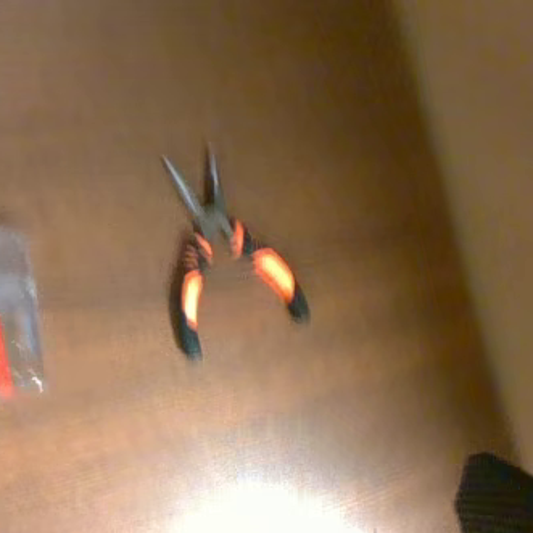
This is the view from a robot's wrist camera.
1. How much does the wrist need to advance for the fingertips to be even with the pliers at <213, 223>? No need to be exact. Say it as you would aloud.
Thirty-three centimetres.
